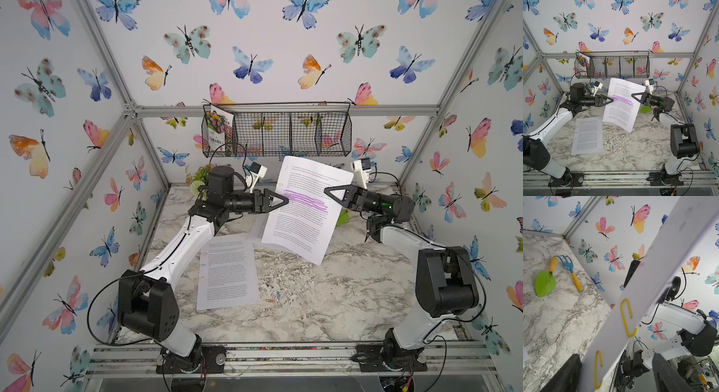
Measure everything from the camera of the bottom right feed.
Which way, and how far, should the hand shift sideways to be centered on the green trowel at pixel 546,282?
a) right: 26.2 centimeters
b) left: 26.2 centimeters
b)
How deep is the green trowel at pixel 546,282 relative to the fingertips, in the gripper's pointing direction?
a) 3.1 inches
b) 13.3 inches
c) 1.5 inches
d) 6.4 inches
b)
